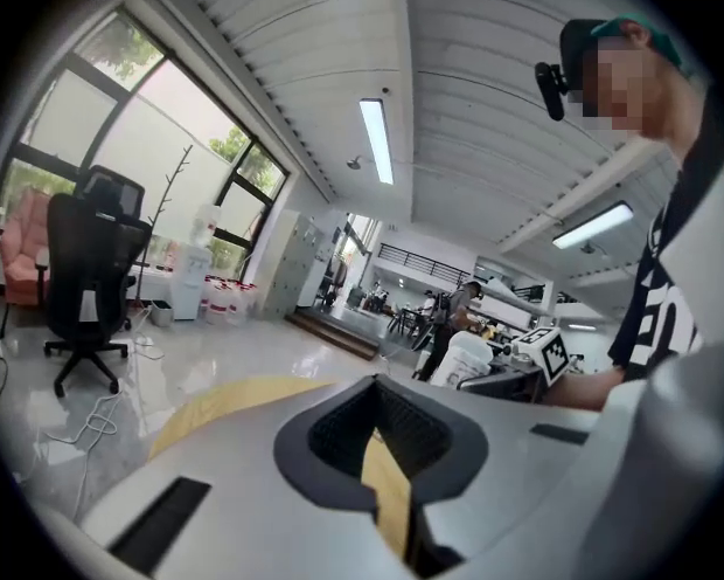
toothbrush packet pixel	No toothbrush packet in view
container visible	Yes
